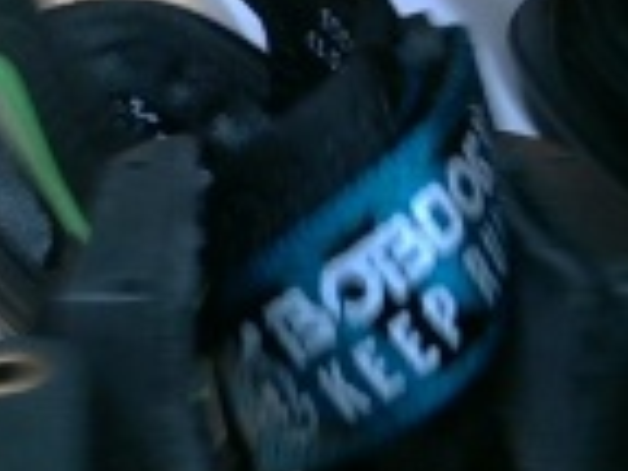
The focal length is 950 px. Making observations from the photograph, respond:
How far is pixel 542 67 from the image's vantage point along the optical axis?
20.1 centimetres

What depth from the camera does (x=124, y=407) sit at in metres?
0.072

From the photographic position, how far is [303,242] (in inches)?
3.46

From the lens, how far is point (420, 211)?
0.087 meters

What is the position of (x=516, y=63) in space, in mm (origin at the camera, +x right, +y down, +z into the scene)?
(44, -38, 210)

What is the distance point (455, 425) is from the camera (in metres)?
0.092

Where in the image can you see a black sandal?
(211, 255)

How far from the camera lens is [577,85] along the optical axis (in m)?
0.195

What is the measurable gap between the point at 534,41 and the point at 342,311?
13.4 centimetres

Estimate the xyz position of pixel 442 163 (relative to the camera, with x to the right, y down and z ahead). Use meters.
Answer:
(0.012, -0.007, 0.088)

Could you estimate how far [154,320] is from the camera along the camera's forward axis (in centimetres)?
7.1

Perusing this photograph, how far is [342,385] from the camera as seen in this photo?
0.089m
